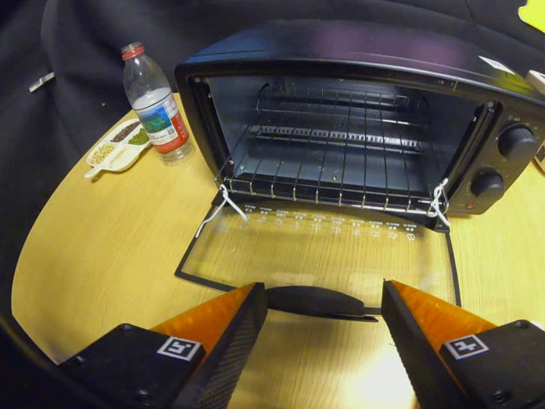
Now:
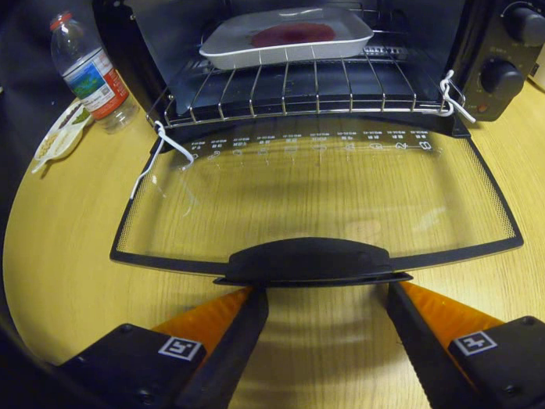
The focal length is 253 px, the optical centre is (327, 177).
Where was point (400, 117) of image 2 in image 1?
[398, 213]
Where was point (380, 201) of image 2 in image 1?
[371, 269]
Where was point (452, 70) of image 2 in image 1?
[447, 178]
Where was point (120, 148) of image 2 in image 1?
[176, 181]
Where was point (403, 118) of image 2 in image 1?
[400, 214]
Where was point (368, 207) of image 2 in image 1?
[361, 272]
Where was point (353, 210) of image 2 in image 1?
[350, 272]
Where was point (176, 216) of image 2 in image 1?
[223, 253]
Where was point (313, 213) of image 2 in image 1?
[322, 270]
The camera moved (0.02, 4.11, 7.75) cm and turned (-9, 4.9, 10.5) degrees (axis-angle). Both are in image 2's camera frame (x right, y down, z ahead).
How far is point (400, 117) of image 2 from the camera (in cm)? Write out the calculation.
In image 1: (398, 213)
Lens distortion: too large to triangulate
Estimated depth ≈ 20.6 cm
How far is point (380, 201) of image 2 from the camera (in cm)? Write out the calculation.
In image 1: (371, 269)
Lens distortion: too large to triangulate
Estimated depth ≈ 17.9 cm
